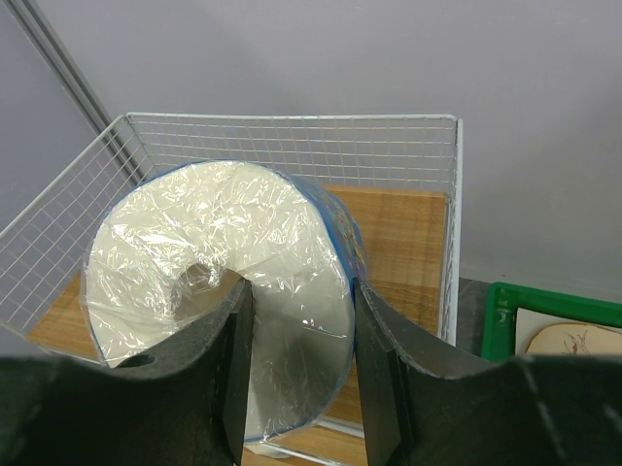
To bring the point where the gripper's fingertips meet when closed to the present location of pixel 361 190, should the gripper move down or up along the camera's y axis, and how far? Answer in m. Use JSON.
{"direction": "up", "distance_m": 0.058}

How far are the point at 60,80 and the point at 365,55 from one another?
560 millimetres

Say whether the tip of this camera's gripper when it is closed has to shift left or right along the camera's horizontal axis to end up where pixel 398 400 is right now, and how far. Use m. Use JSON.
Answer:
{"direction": "right", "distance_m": 0.018}

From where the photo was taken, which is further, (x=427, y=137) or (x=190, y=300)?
(x=427, y=137)

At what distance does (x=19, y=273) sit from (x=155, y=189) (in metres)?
0.70

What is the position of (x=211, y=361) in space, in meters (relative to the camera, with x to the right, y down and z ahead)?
(-0.020, 0.026, 0.077)

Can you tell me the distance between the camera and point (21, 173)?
2.147 feet

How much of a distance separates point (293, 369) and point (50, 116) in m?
0.76

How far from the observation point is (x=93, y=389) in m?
0.04

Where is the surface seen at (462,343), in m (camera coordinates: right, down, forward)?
(0.259, 0.186, 0.640)

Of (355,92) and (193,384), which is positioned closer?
(193,384)

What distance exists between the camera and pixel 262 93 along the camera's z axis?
1.964ft

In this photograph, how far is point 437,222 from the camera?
28.9cm

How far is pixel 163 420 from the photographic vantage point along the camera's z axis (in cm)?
5.3

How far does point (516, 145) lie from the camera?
52.2 cm

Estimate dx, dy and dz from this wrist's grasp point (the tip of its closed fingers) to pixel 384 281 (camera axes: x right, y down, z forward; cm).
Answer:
(5.4, 1.2, 11.3)

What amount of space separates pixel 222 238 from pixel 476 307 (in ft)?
2.12

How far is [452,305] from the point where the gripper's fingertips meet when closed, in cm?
6.9

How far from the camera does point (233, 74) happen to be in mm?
588

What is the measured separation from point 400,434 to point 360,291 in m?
0.06

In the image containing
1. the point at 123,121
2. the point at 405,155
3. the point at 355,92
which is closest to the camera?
the point at 123,121

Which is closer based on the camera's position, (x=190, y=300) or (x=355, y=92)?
(x=190, y=300)

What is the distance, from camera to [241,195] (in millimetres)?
141

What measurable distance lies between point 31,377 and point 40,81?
816 millimetres

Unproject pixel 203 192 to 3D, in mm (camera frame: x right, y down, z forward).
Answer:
(-40, -16, 144)

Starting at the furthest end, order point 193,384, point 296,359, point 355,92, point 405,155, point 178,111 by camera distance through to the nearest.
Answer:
point 178,111 → point 405,155 → point 355,92 → point 296,359 → point 193,384

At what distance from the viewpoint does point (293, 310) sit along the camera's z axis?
136mm
